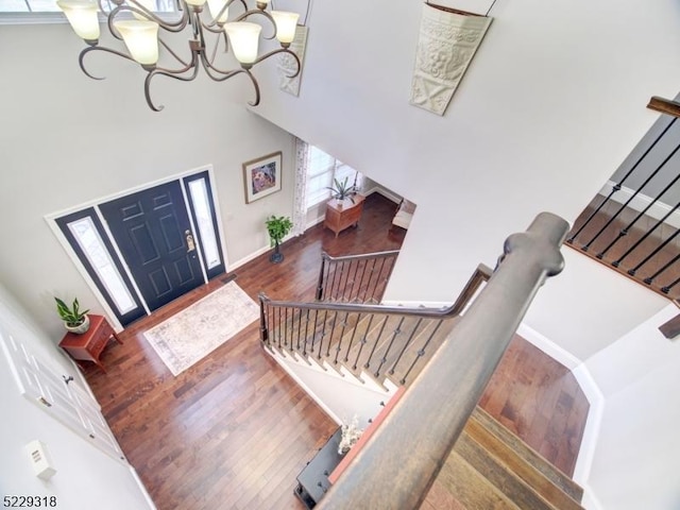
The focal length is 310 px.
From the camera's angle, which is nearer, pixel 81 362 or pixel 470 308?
pixel 470 308

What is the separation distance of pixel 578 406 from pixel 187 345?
4217 mm

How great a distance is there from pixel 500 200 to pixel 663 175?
2.24 metres

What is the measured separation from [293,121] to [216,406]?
337cm

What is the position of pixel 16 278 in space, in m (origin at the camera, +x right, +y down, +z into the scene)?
(-3.10, 0.23, 2.97)

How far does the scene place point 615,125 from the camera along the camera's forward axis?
174cm

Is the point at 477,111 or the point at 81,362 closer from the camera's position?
the point at 477,111

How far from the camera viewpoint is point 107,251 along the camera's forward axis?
141 inches

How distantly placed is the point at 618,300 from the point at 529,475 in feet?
4.78

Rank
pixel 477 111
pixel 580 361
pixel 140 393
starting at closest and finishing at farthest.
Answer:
pixel 477 111, pixel 580 361, pixel 140 393

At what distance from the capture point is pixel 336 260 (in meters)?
3.51

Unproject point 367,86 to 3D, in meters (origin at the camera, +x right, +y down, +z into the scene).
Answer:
(0.24, -1.46, 2.69)

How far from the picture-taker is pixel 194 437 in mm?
3311

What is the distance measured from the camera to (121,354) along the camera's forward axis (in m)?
3.94

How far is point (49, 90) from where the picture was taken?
252 cm

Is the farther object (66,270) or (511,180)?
(66,270)

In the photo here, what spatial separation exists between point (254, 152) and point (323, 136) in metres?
1.56

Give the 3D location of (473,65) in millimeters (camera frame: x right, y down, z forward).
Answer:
(906, -1288, 2107)

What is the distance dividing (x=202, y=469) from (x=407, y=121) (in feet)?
12.5

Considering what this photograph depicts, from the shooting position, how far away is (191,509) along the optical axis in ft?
9.46

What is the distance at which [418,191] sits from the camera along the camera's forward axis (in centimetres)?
273

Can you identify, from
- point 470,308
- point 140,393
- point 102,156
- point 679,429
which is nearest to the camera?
point 470,308

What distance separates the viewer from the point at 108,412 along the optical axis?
11.2 feet
